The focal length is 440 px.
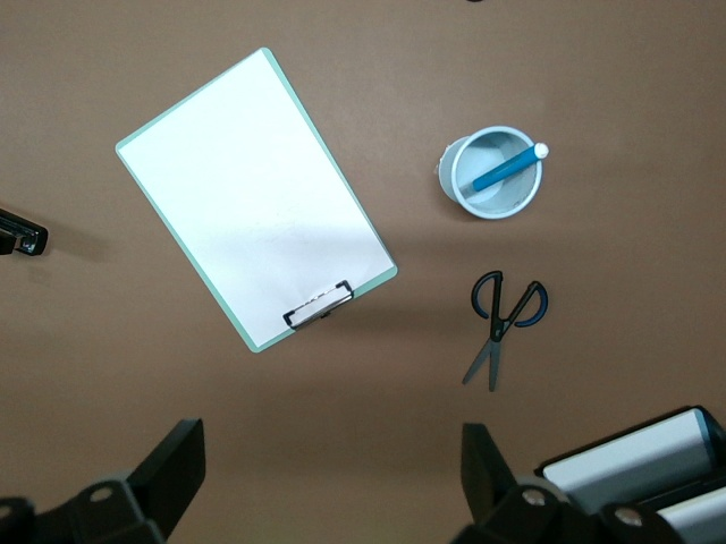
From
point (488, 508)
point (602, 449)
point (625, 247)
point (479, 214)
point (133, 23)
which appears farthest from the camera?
point (602, 449)

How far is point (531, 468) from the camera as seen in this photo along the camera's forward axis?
0.61 meters

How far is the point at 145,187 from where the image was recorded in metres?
0.54

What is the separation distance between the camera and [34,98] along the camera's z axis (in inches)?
20.26

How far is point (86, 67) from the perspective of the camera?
507 mm

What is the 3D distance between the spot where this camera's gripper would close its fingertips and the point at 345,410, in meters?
0.45

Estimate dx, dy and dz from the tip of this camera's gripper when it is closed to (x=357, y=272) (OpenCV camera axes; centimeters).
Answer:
(0.1, -6.2, 39.0)

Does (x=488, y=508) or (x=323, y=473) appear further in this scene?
(x=323, y=473)

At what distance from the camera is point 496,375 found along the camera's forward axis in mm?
583

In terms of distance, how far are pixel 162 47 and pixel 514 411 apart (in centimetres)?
63.4

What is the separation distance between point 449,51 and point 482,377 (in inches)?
16.04

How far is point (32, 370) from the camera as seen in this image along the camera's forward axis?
0.59 metres

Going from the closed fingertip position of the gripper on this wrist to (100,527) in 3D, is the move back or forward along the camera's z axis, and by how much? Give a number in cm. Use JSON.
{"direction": "back", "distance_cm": 6.9}

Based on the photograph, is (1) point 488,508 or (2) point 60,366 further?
(2) point 60,366

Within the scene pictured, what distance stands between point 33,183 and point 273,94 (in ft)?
1.05

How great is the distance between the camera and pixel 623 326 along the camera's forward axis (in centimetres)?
56.7

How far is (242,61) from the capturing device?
503mm

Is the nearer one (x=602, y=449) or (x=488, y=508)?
(x=488, y=508)

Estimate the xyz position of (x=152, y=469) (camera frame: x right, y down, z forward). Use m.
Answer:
(-0.057, 0.053, 0.117)

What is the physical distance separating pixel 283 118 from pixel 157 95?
0.495 ft

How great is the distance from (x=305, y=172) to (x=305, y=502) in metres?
0.47

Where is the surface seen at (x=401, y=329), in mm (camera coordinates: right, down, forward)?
(46, 72, 572)

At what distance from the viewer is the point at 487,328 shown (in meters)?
0.57

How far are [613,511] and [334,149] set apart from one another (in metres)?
0.48

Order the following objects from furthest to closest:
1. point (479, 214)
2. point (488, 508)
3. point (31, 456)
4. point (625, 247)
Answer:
point (31, 456)
point (625, 247)
point (479, 214)
point (488, 508)

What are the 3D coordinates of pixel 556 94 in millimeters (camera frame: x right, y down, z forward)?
(222, -209, 507)

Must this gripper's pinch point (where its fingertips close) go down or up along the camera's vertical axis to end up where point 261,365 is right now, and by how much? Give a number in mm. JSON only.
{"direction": "down", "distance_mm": 63}
